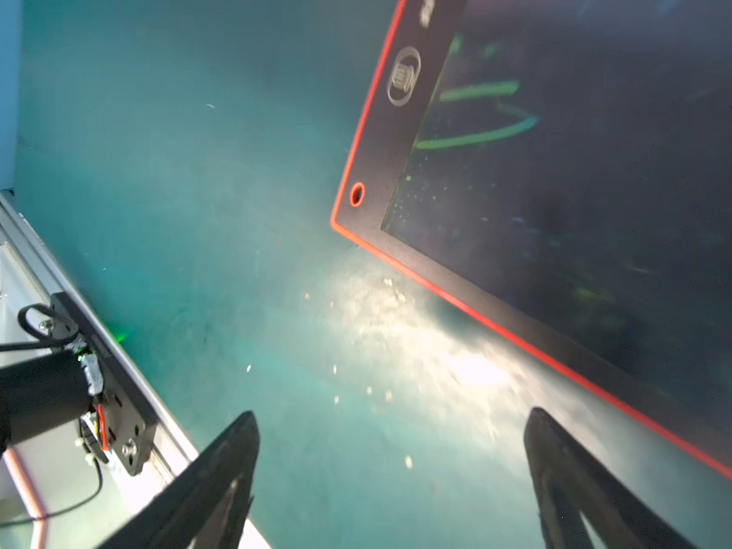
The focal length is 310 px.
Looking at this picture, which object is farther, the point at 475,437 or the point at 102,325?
the point at 102,325

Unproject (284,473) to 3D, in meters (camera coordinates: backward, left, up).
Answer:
(-0.213, 0.053, -0.122)

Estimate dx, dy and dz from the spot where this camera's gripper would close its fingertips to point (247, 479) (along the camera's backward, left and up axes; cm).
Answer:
(-0.4, 4.7, -1.2)

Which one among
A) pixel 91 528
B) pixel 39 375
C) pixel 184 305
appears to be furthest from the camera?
pixel 91 528

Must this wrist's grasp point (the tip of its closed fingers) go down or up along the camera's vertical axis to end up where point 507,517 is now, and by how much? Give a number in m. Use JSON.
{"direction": "down", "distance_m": 0.055}

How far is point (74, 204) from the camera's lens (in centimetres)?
33.3

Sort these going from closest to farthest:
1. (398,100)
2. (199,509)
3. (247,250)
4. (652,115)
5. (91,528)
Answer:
1. (199,509)
2. (652,115)
3. (398,100)
4. (247,250)
5. (91,528)

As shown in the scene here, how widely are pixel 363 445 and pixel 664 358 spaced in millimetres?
142

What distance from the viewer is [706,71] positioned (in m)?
0.088

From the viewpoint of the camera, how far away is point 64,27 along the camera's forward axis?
1.005 ft

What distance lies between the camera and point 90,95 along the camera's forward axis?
0.962 ft

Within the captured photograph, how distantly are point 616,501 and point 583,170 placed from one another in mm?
97

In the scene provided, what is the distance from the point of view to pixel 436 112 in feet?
0.438

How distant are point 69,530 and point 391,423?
1.726 ft

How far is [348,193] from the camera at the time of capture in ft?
0.531

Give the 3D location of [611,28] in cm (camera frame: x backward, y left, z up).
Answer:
(-9.9, -8.7, 8.1)

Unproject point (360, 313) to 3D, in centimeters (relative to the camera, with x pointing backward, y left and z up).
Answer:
(-16.7, 0.2, -1.9)

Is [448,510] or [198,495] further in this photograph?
[448,510]

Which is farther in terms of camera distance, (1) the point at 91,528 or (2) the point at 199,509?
(1) the point at 91,528

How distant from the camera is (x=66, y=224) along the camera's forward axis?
13.68 inches

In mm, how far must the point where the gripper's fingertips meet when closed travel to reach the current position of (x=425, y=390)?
60

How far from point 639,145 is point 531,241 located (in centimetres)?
4.5

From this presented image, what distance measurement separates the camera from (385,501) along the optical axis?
0.174 metres

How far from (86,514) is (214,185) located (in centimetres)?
43.0

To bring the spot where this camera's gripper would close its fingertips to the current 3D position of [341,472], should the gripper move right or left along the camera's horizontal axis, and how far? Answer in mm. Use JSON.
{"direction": "left", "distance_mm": 24}

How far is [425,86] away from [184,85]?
0.183 m

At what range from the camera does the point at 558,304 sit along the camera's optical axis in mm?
118
